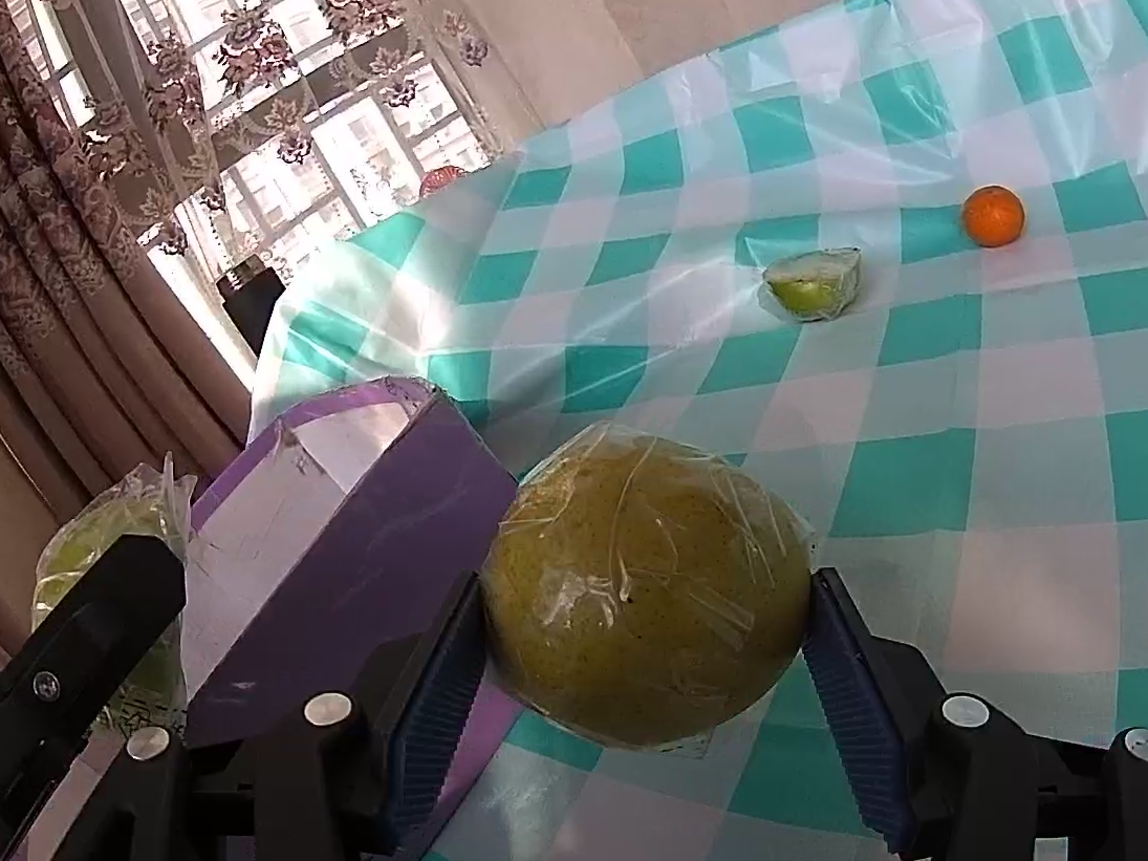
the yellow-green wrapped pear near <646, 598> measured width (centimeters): 5.7
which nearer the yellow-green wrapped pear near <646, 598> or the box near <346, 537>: yellow-green wrapped pear
